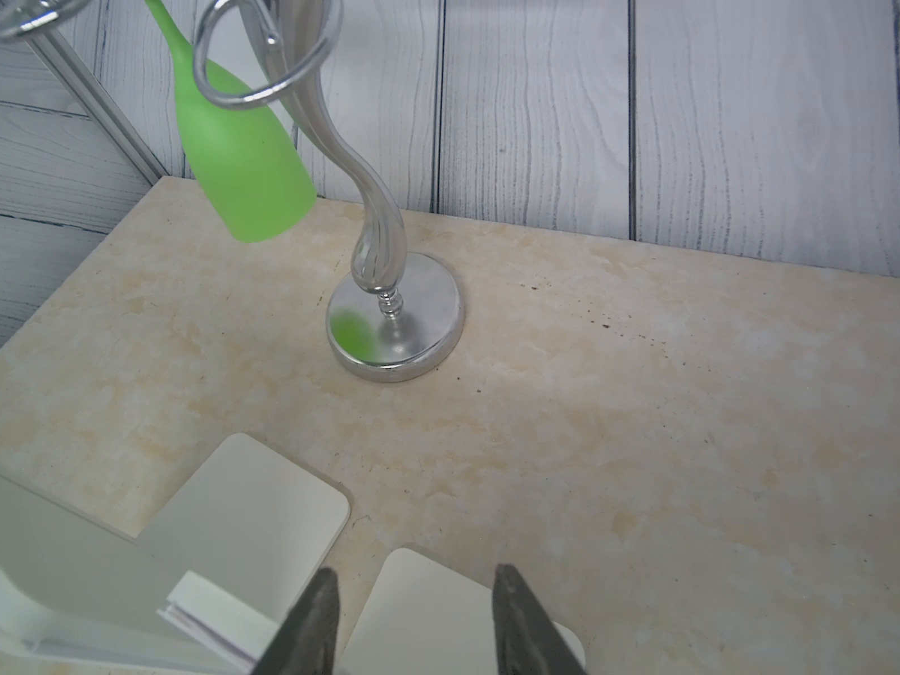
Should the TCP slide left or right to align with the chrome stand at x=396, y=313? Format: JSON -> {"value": "left"}
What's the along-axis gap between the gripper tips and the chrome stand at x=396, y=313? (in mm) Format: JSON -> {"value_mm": 292}
